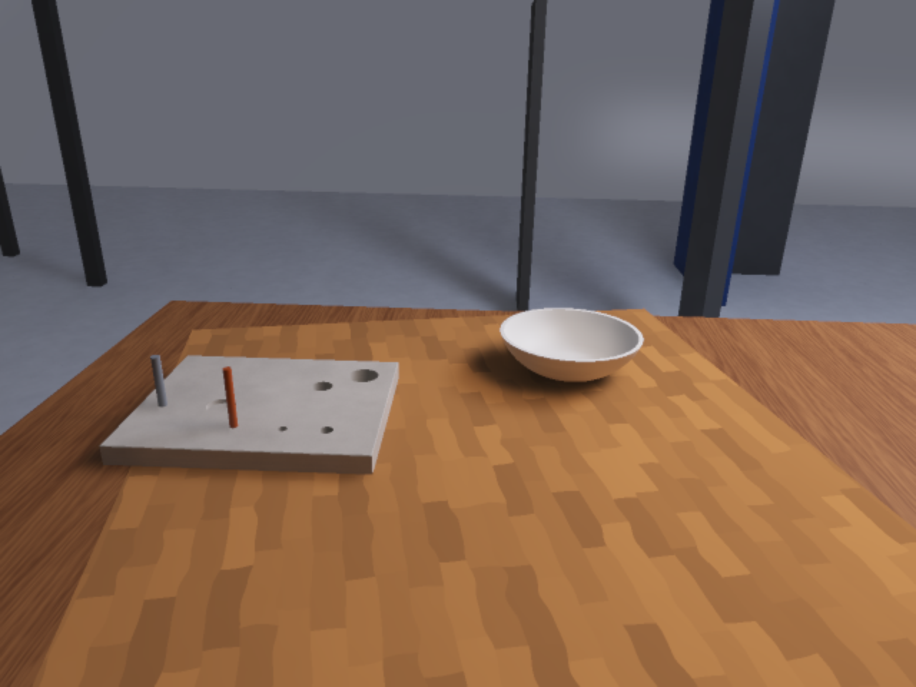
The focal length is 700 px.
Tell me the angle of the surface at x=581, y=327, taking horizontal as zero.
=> Around 55 degrees
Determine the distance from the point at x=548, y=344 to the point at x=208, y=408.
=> Around 27.3 cm
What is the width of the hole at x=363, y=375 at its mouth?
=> Around 2.2 cm
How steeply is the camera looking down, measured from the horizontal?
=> Around 23 degrees
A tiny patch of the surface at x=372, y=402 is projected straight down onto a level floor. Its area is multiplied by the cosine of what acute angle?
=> Around 0 degrees
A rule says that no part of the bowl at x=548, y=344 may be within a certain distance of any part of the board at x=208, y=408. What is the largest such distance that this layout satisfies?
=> Around 8.2 cm
